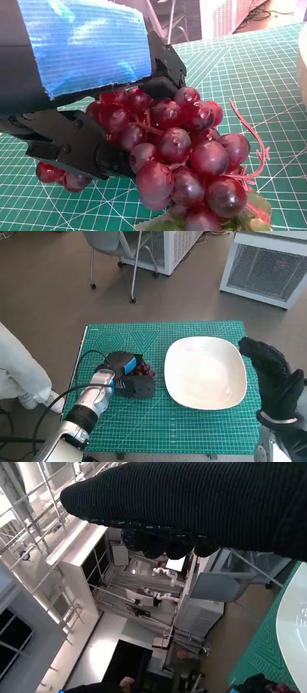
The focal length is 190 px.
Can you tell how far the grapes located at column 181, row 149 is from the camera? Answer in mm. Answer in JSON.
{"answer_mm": 90}
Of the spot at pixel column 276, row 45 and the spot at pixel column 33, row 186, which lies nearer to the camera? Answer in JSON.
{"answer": "spot at pixel column 33, row 186"}
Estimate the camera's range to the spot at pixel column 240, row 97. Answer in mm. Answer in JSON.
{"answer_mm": 181}
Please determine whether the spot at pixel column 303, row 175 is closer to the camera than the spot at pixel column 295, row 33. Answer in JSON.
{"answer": true}
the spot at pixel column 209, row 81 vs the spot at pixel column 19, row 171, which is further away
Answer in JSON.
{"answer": "spot at pixel column 209, row 81"}
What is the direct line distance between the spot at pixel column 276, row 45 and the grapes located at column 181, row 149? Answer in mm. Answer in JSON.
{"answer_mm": 233}
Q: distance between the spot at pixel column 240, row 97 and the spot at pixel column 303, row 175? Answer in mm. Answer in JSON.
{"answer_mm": 87}
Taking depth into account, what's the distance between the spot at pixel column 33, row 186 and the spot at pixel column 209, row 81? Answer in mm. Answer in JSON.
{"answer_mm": 199}
